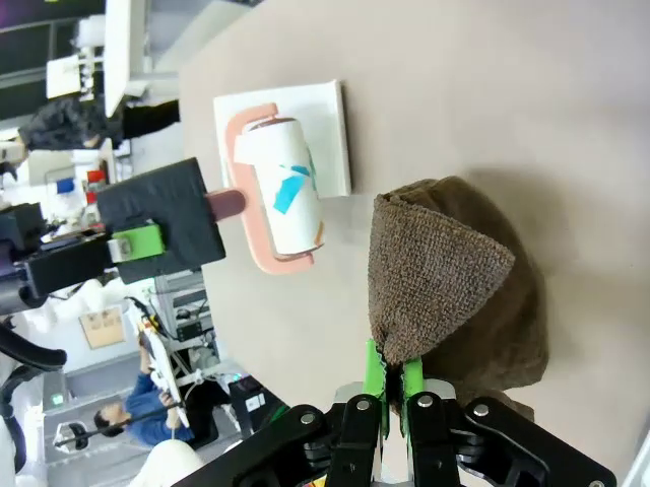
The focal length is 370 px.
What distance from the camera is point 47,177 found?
353.0cm

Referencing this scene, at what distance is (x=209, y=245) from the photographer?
0.836ft

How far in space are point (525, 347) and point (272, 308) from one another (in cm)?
37.4

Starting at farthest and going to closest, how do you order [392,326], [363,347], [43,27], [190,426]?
[43,27]
[190,426]
[363,347]
[392,326]

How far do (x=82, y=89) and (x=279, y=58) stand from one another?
13.994 ft

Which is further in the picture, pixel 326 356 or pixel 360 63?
pixel 326 356

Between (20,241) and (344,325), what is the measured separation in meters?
0.32

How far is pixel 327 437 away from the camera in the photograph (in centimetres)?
9.2

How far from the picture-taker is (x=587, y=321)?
0.19m

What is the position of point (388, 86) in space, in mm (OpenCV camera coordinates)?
(55, -134, 273)

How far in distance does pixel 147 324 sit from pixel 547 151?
2.29 m

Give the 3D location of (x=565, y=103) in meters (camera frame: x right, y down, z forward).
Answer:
(0.144, -0.089, 0.172)

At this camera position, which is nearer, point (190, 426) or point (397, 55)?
point (397, 55)

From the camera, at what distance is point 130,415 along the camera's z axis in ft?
6.57

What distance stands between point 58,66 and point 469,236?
4.71 meters

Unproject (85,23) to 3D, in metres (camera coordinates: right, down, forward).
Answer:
(-2.639, -2.607, 2.990)

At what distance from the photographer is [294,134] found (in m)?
0.24

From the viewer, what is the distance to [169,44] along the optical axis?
8.499 feet

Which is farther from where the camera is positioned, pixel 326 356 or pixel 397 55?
pixel 326 356

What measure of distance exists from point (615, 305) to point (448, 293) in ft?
0.53

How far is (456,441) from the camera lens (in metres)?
0.09

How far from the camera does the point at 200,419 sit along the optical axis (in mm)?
2177

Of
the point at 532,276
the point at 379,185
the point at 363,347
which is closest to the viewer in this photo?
the point at 532,276
